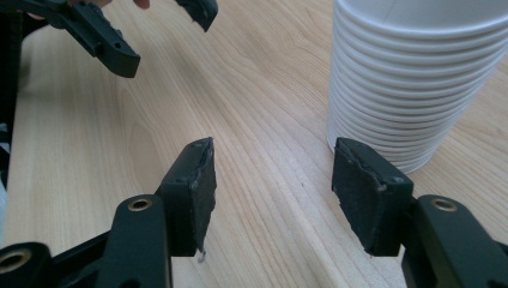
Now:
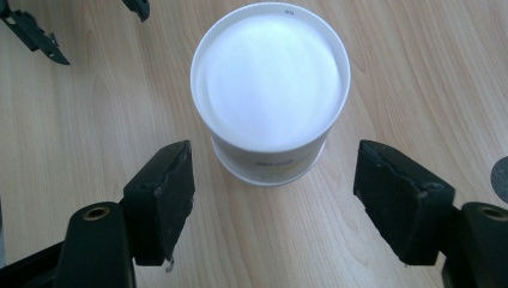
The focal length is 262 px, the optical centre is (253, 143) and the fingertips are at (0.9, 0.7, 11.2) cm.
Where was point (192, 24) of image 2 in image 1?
[231, 54]
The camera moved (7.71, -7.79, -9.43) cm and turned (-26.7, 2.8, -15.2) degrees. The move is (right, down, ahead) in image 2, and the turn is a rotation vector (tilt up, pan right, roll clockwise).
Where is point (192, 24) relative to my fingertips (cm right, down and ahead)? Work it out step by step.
Match in image 1: (231, 54)
Lens distortion: small
Corrected for the turn = (231, 54) rotated by (26.7, -2.8, 15.2) degrees = (261, -129)
Parallax in y = -129 - 24 = -153 px
Pixels from centre = -129 - 143 = -272 px
Depth = (focal length * move down - pixels from centre * move ahead) / parallax = (262 * (-7.79) - (-272) * (-9.43)) / (-153) = (-2040.98 - 2564.96) / (-153) = -4605.94 / (-153) = 30.1 cm
Right of the camera ≈ -7.1 cm
Down from the camera ≈ -13.8 cm
From the fingertips = (right, down, depth) - fingertips = (-7.1, -13.8, 30.1) - (0.9, 0.7, 11.2) = (-8.0, -14.5, 18.9) cm
If I closed now, would that point be between the fingertips? no
